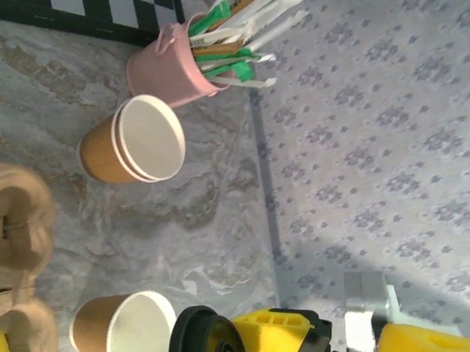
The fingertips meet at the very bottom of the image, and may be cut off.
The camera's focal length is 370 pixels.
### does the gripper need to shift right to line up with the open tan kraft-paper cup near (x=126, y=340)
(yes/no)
no

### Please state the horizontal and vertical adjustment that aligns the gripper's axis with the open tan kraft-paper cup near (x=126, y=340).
Left: 6.4cm / down: 21.3cm.

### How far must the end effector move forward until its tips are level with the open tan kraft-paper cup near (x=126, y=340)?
Roughly 21.3cm.

